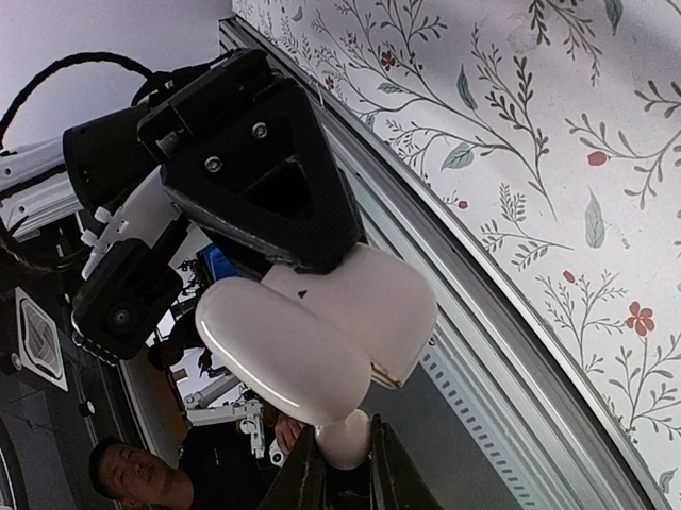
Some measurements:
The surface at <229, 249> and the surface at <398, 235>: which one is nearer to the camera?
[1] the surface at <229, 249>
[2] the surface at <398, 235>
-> 1
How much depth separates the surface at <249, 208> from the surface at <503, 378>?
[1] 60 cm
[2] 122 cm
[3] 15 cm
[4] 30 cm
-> 3
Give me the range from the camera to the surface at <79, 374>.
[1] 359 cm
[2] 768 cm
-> 1
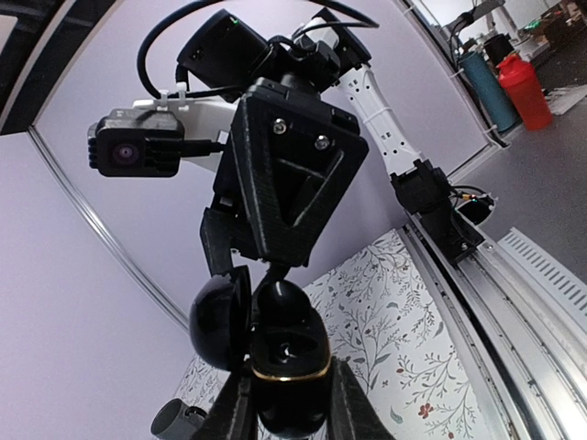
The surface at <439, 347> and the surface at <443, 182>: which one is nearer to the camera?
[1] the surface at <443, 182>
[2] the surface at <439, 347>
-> 2
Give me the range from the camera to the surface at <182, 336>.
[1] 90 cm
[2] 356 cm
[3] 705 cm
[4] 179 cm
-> 1
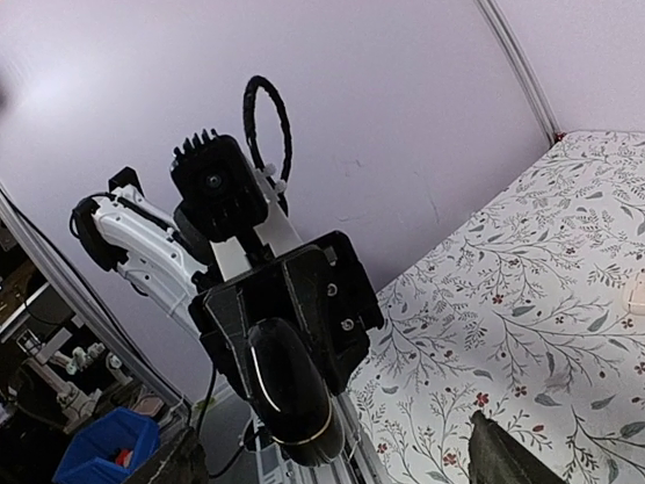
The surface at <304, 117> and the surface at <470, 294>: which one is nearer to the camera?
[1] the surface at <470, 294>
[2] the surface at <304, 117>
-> 1
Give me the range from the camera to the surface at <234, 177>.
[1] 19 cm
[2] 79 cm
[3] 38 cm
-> 1
